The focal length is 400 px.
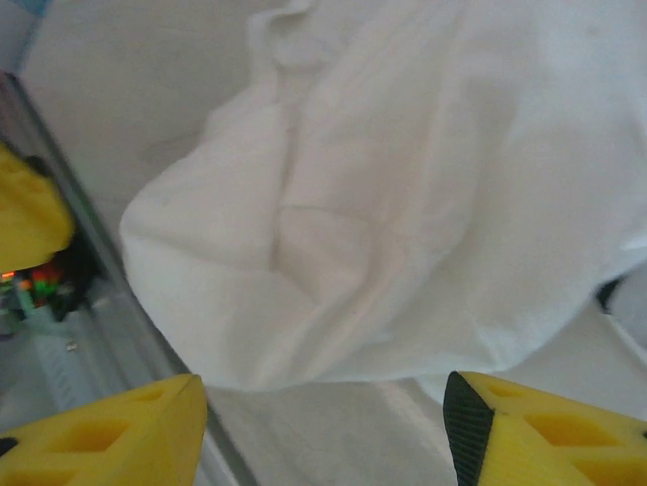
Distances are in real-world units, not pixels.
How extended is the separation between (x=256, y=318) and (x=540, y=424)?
0.314 ft

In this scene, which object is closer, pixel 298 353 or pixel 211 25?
pixel 298 353

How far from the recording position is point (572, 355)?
5.81 inches

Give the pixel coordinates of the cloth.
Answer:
[384,203]

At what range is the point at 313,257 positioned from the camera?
14.5 centimetres

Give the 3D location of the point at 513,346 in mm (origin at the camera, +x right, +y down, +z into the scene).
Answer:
(71, 37, 144)

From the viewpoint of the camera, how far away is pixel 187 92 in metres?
0.303

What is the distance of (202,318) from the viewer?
0.146 meters

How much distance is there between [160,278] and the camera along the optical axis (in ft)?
0.504

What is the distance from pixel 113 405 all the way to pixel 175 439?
14 mm

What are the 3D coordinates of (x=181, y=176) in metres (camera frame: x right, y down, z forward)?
(-0.057, -0.028, 0.165)

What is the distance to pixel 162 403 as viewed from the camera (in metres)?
0.076

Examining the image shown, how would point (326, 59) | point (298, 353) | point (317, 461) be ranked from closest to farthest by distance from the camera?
point (298, 353) → point (317, 461) → point (326, 59)

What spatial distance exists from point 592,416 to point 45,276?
16.37 inches

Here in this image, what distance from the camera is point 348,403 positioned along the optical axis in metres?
0.195

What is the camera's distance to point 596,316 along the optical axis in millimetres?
145

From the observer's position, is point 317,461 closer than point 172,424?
No

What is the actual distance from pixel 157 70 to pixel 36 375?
298mm
